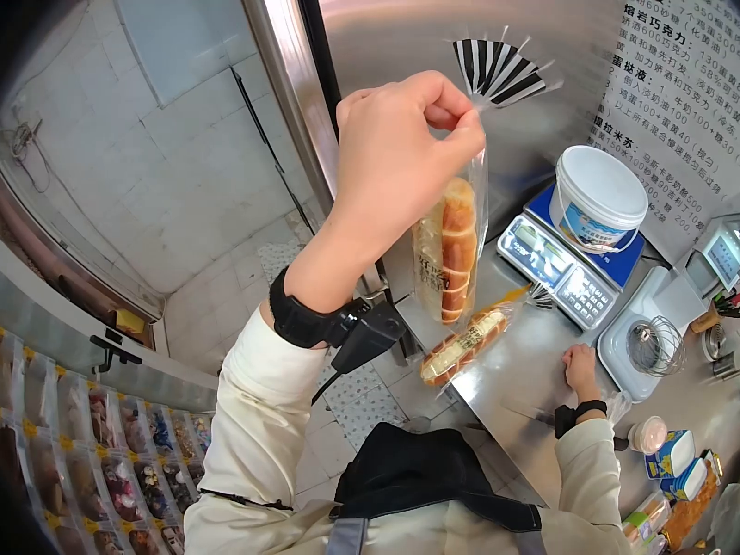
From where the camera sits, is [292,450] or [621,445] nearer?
[292,450]

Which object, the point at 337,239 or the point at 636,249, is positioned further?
the point at 636,249

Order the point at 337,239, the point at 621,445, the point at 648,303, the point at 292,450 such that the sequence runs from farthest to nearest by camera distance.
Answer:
the point at 648,303 > the point at 621,445 > the point at 292,450 > the point at 337,239

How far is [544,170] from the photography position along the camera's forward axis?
62.9 centimetres

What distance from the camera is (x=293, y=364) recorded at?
8.18 inches

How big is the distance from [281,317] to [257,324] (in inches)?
1.28

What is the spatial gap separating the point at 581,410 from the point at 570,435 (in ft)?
0.211

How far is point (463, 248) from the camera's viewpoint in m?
0.249

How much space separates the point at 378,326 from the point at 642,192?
0.656m

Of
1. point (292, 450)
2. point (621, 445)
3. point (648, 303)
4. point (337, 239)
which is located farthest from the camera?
point (648, 303)

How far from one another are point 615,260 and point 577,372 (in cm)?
29.4

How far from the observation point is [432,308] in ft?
1.173

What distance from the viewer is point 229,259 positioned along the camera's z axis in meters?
1.856

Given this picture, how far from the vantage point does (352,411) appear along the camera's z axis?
1.267 meters

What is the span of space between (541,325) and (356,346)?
0.544 meters

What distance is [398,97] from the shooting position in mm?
126

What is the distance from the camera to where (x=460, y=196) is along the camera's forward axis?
0.715 ft

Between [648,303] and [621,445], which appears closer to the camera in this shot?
[621,445]

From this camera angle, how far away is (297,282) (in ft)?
0.600

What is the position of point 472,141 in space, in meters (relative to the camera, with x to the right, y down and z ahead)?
(0.060, -0.082, 0.149)

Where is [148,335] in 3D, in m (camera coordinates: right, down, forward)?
(-1.659, 0.420, 1.604)

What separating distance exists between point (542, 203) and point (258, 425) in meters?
0.719

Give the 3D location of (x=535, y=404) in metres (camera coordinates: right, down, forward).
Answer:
(0.371, 0.293, 0.523)
